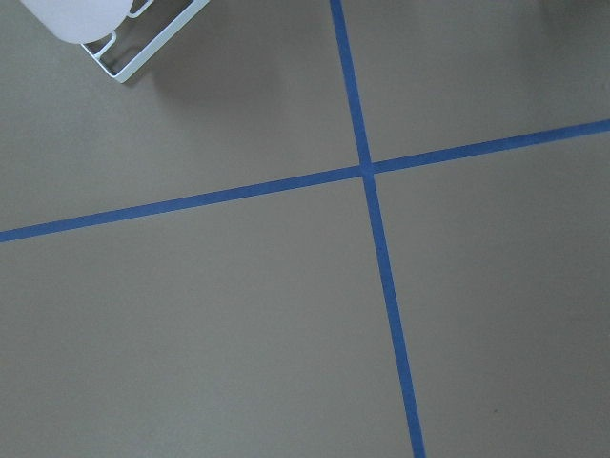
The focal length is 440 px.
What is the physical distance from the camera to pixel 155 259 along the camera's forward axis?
40.2cm

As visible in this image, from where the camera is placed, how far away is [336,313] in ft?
1.26

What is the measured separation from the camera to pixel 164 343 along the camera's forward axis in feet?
1.31

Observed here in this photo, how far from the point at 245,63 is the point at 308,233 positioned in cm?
16.3

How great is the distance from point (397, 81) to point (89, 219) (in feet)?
1.00

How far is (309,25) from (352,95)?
7.5 cm

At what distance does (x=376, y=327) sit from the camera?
38.0 centimetres

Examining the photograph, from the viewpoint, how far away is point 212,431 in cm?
39.3

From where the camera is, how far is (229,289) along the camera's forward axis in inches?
15.54

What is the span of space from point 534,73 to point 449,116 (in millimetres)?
78

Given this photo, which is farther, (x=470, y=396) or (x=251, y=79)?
(x=251, y=79)

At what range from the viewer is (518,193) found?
0.37m

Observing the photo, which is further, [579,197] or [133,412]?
[133,412]

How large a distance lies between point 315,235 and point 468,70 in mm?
193

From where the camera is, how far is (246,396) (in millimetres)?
390

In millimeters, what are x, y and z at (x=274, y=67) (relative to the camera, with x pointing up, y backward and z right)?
(147, -396, -28)

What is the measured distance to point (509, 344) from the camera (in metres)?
0.37

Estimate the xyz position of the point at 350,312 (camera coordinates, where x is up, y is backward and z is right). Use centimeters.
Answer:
(-7.0, -38.3, 3.9)

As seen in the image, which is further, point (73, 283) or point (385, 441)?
point (73, 283)

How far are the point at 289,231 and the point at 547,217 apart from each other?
217 millimetres

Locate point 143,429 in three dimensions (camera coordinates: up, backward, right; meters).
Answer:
(-0.179, -0.399, -0.146)
